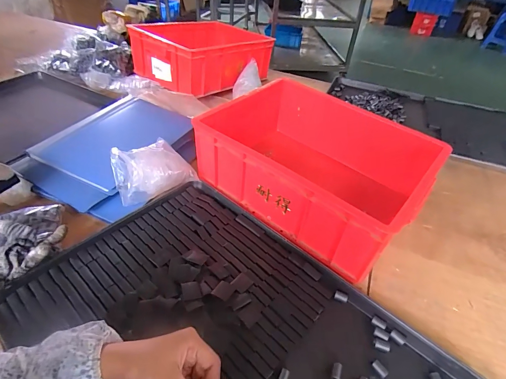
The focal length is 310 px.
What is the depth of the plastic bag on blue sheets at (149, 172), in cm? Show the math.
Edges: (116, 188), (193, 169)
Real span ≈ 16.3 cm
Apparent span = sqrt((193 - 116)^2 + (188 - 169)^2) = 79 px
Depth = focal length * real span / apparent span = 310 * 16.3 / 79 = 64.0 cm
